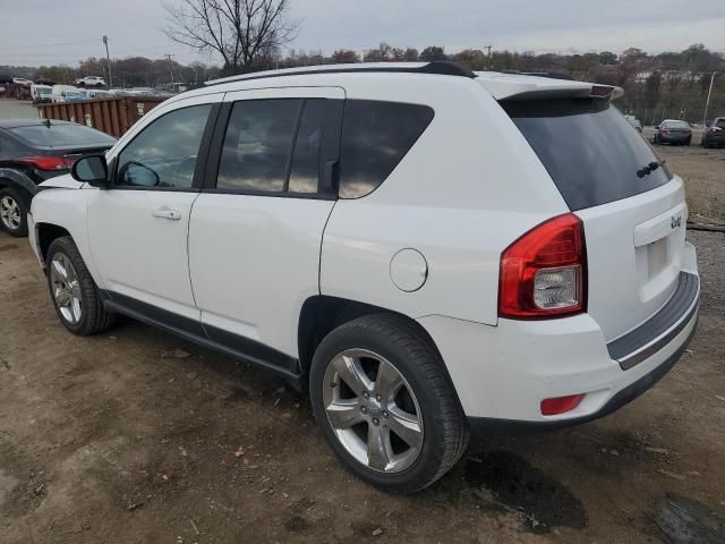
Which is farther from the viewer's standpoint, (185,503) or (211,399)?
(211,399)

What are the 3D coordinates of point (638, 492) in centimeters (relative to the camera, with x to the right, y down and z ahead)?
(131, 104, 268)

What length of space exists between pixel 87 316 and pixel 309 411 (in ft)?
6.79

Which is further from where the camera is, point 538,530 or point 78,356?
point 78,356

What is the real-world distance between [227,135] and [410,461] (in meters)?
1.95

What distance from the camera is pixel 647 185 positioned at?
2.54 meters

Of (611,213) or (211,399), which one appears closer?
(611,213)

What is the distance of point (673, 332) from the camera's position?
97.7 inches

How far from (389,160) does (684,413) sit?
7.87ft

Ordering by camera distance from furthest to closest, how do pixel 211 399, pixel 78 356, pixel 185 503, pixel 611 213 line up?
pixel 78 356 > pixel 211 399 > pixel 185 503 > pixel 611 213

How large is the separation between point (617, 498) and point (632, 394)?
27.2 inches

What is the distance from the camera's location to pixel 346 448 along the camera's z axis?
8.97ft

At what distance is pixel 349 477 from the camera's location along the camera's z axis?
2.81m

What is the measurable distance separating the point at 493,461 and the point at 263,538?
1201 mm

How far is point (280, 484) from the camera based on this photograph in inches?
109

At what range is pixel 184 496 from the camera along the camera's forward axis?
106 inches

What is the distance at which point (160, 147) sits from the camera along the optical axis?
3570 millimetres

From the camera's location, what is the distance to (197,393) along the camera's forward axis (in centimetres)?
364

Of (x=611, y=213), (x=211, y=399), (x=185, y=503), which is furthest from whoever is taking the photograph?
(x=211, y=399)

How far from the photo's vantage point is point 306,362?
9.52 feet

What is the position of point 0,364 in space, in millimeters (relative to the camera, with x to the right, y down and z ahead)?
(-2630, 671, 4113)

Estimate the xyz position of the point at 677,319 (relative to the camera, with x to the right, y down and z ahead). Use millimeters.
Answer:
(1418, 211, 2545)

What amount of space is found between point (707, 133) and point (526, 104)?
3002 centimetres
